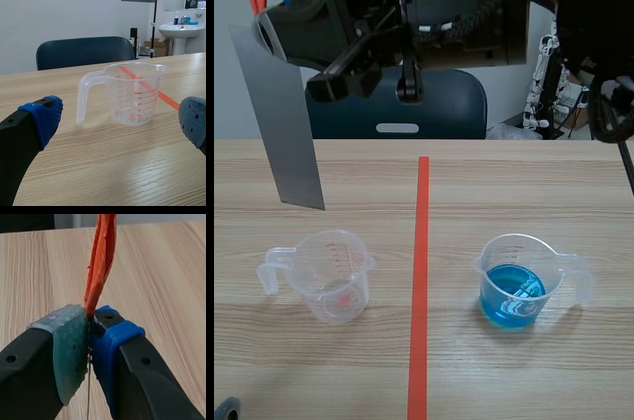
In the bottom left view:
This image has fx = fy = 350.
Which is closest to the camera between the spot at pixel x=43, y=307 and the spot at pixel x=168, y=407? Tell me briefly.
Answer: the spot at pixel x=168, y=407
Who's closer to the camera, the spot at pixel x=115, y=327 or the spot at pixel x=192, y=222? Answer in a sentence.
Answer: That would be the spot at pixel x=115, y=327.
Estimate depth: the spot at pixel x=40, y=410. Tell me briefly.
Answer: Around 9.7 centimeters.
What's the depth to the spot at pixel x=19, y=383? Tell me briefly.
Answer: Roughly 8.3 centimeters from the viewpoint.
